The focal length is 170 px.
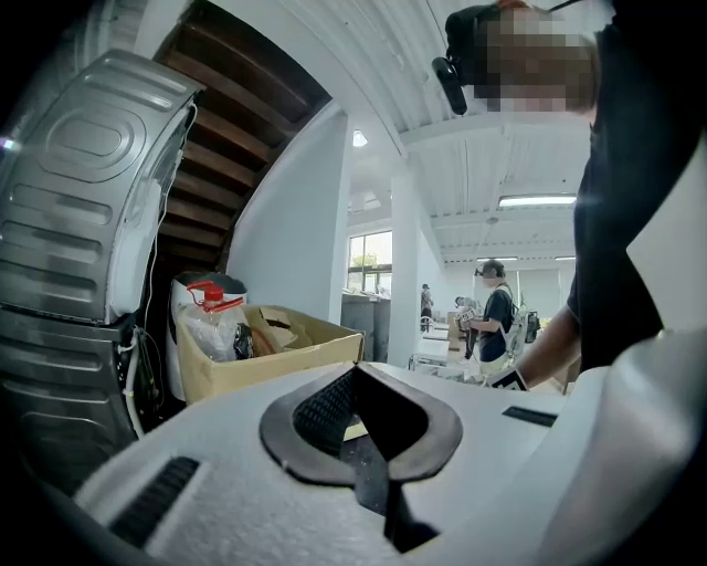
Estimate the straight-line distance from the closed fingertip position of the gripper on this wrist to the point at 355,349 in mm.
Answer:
530

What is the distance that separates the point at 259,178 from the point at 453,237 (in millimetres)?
4353

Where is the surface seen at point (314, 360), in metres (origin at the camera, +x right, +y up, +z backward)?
(-0.102, -0.211, -0.410)

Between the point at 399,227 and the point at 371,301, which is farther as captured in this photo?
the point at 399,227

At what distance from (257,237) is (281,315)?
949 mm

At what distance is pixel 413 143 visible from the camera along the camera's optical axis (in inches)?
48.43

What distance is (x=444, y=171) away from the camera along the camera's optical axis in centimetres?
176.3

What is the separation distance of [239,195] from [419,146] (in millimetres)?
1802

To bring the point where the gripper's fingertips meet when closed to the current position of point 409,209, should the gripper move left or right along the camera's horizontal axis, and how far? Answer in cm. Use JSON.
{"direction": "right", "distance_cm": 54.5}

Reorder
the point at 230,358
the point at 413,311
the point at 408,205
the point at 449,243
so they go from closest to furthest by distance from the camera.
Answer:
the point at 230,358
the point at 413,311
the point at 408,205
the point at 449,243

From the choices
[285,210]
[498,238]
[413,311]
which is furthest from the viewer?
[498,238]

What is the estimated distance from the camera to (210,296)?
16.83 inches

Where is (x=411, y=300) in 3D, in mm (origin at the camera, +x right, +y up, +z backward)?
(511, -166, -1403)

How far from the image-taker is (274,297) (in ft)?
3.55

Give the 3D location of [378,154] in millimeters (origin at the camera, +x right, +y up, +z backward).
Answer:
(244, 1222, -1364)

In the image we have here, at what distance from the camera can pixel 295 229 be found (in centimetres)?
104.5

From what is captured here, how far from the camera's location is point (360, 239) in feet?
17.01

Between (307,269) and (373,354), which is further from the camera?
(373,354)

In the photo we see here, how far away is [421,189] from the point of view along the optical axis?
6.787ft

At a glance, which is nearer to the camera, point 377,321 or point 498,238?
point 377,321

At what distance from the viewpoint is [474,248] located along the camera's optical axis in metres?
4.12

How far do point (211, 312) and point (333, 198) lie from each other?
0.81 metres

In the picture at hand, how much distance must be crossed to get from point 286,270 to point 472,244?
504.2cm

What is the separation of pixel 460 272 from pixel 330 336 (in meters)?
5.60

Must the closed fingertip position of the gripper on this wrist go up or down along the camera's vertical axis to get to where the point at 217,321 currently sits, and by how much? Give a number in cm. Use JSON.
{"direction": "down", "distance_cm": 6.6}

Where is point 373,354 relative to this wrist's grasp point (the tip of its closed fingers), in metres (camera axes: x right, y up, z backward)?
(0.182, -0.611, -1.322)

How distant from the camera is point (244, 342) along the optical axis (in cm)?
46.0
